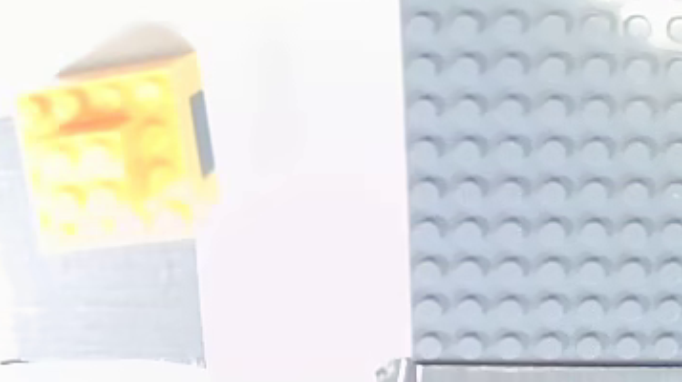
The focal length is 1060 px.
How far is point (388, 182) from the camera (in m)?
0.203
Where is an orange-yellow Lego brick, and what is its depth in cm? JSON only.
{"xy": [109, 140], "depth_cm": 17.7}
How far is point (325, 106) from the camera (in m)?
0.199
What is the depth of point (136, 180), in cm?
18.3
